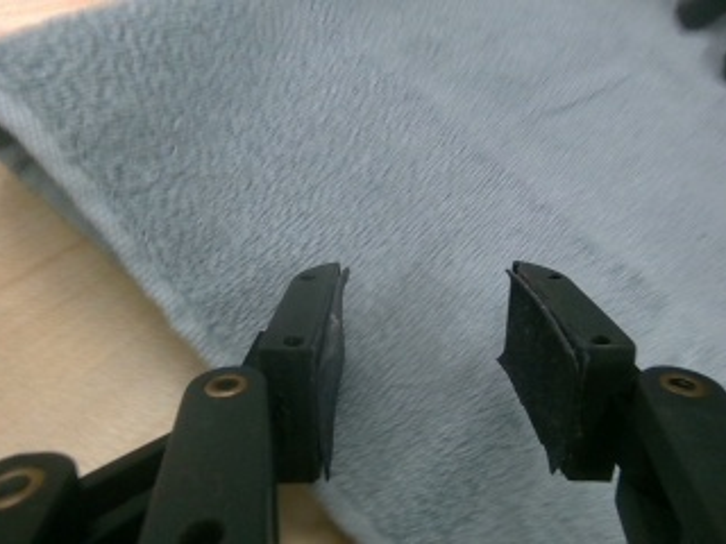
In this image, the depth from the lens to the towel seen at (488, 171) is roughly 16 centimeters.
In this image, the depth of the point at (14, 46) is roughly 10 centimeters.
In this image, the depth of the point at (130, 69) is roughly 11 centimeters.
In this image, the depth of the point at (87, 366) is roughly 11 centimeters.
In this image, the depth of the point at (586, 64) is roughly 21 centimeters.
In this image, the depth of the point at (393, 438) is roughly 10 centimeters.
